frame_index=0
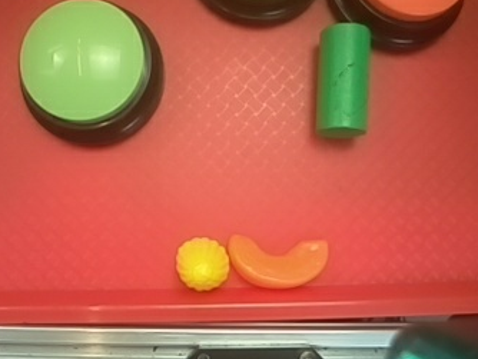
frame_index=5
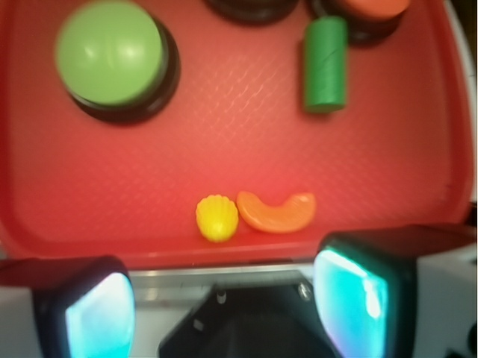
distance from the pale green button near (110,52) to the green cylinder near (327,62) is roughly 14.2 centimeters
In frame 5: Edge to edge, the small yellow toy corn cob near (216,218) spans 2.9 centimeters.
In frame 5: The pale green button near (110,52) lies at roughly 14.8 centimeters from the camera.
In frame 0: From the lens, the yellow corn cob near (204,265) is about 25.7 centimeters away.
